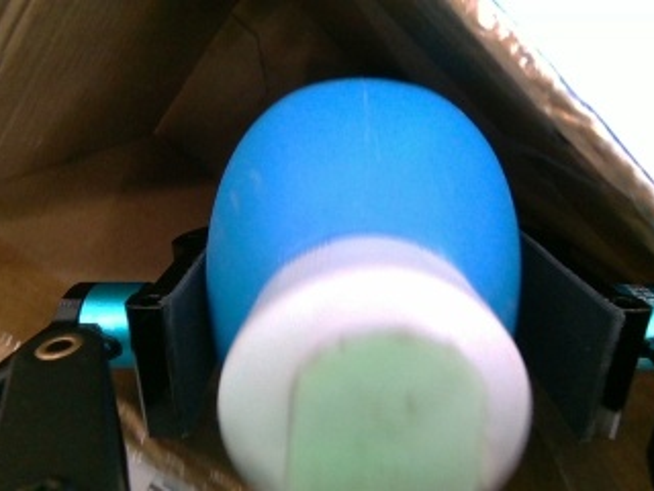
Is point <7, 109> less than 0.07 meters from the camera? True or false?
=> false
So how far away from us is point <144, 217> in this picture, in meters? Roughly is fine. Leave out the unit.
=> 0.15
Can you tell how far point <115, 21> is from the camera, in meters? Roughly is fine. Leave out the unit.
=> 0.11
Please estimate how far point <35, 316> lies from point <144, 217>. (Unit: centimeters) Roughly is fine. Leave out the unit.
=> 8
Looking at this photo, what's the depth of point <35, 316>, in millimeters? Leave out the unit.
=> 75
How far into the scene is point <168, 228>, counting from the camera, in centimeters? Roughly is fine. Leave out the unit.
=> 16
